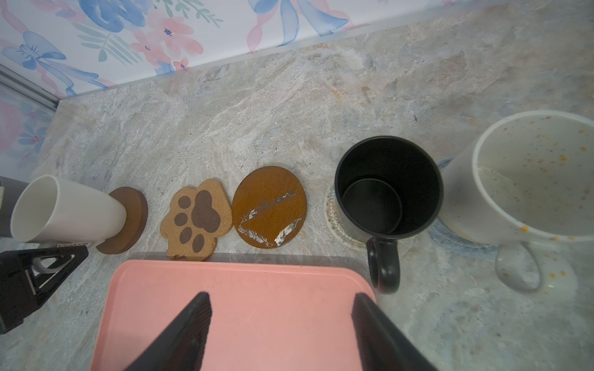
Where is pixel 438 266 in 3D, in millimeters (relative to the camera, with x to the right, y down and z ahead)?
(173, 85, 232)

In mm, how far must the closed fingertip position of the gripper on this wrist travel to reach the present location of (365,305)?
35

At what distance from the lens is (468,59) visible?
0.29m

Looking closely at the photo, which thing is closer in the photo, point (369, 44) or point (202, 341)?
point (202, 341)

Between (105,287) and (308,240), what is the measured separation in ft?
1.14

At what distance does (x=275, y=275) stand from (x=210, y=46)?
16.19 inches

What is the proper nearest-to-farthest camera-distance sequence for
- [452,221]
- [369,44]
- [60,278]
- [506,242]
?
[506,242]
[452,221]
[60,278]
[369,44]

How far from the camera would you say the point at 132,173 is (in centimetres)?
40.9

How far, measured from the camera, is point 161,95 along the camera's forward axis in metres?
0.46

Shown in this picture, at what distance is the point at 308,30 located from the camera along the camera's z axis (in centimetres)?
37.5

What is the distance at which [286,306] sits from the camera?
0.26 metres

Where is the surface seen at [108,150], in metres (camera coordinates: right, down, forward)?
(-0.377, -0.070, 0.448)

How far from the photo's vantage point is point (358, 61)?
34.1cm

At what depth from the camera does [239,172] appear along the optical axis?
1.135ft

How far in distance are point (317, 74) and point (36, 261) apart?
1.441 ft

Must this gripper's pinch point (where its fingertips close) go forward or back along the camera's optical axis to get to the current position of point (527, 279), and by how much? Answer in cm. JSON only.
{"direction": "forward", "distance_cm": 5.4}

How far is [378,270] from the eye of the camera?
175 mm

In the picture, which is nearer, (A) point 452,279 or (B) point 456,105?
(A) point 452,279

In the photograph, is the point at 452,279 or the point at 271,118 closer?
the point at 452,279

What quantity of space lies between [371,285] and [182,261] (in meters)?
0.26

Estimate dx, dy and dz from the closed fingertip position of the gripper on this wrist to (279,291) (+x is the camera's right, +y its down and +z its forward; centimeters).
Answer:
(-0.7, 7.6, 17.4)

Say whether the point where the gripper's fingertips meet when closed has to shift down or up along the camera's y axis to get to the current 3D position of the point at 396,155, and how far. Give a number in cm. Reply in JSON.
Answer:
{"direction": "up", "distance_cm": 7.8}

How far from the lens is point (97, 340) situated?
0.30 m

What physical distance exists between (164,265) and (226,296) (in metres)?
0.11

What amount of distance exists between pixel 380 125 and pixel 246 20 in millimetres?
286

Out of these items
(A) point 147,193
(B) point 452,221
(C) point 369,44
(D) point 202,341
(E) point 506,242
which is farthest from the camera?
(A) point 147,193

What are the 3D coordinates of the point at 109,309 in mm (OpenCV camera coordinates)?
(-270, 179, 322)
